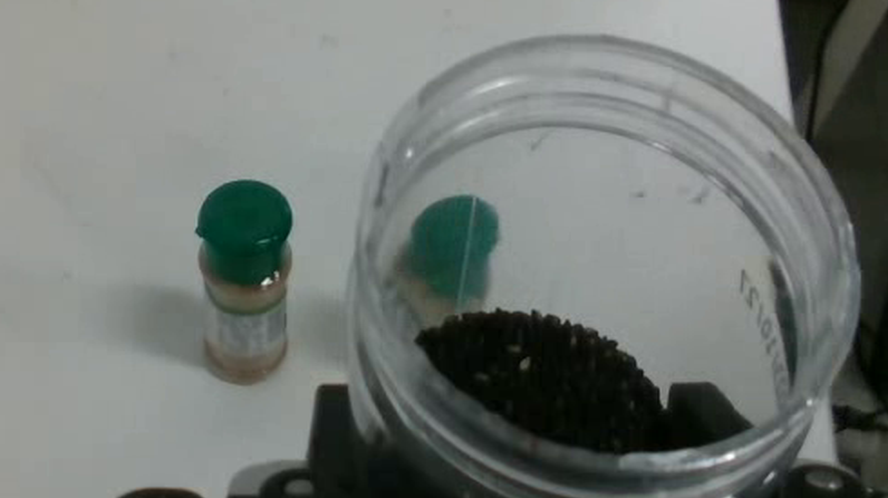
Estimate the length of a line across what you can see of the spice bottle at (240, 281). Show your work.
Actual span ≈ 3.3 cm
Endpoints: (205, 281), (287, 281)
Apparent span = 287 − 205 = 82 px
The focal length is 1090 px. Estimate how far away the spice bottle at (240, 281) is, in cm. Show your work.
Distance = focal length × actual span ÷ apparent span = 1090 × 3.3 ÷ 82 = 43.9 cm
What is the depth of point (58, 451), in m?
0.471
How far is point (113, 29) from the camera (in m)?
0.615
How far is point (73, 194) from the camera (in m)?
0.549
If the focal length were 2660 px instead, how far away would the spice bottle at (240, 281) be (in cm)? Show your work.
Distance = focal length × actual span ÷ apparent span = 2660 × 3.3 ÷ 82 = 107.0 cm
